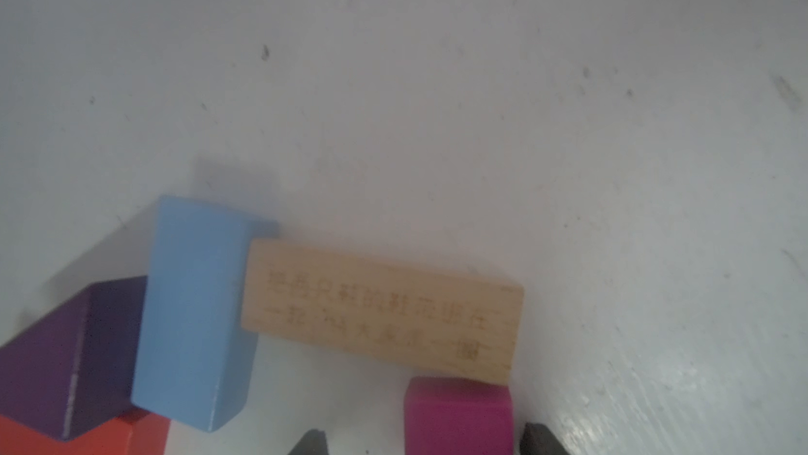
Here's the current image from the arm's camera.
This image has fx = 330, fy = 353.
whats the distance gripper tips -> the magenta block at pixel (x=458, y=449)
~0.022 m
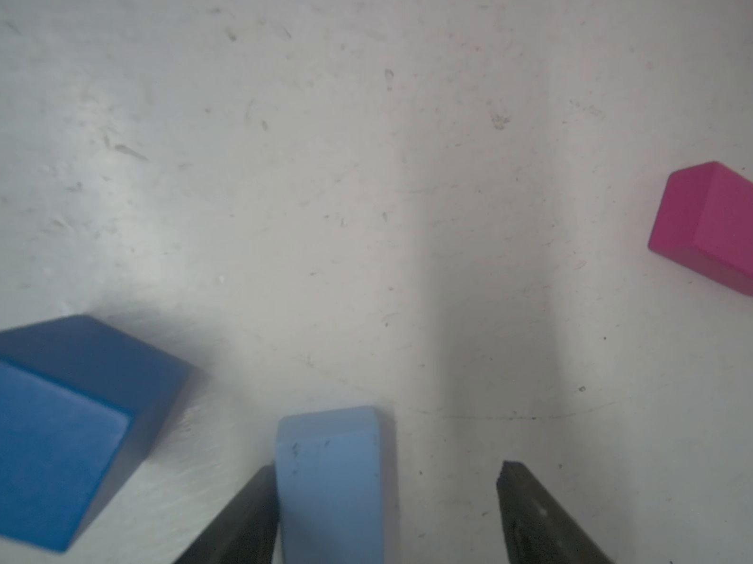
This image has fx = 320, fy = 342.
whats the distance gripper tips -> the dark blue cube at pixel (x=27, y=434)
~0.078 m
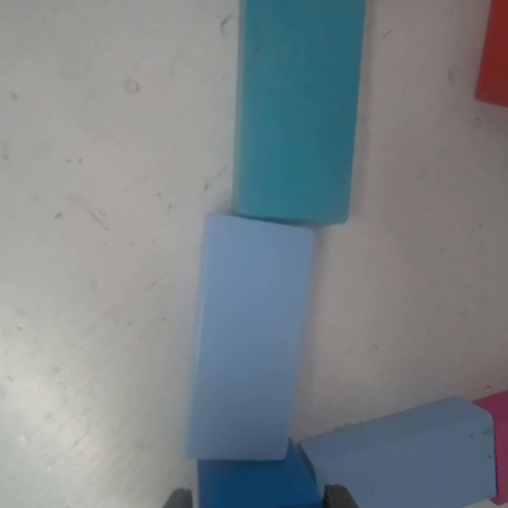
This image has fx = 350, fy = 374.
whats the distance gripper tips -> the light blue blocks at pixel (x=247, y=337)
~0.041 m
